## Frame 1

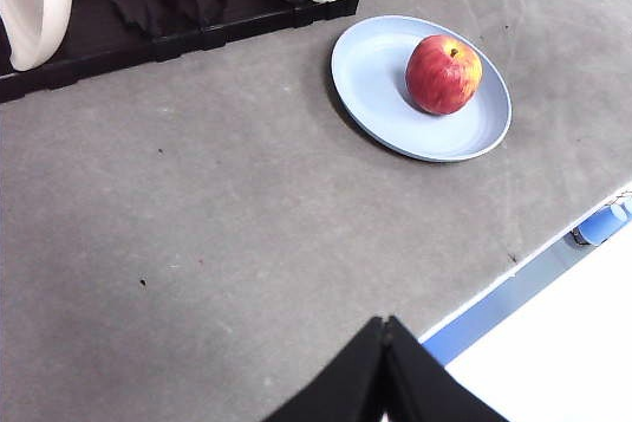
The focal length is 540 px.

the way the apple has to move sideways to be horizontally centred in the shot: left.
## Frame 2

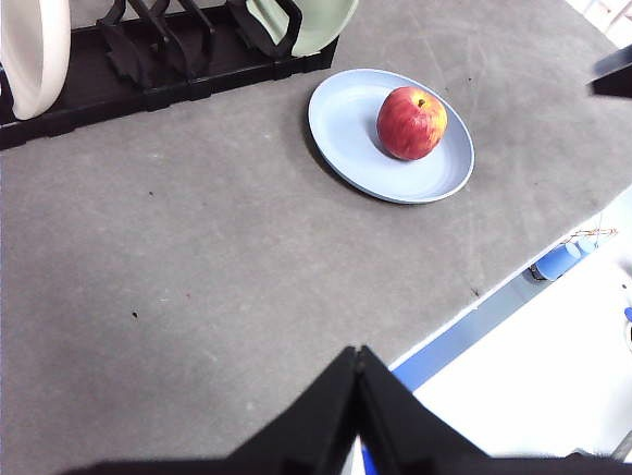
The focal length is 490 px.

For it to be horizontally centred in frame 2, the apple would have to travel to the left.
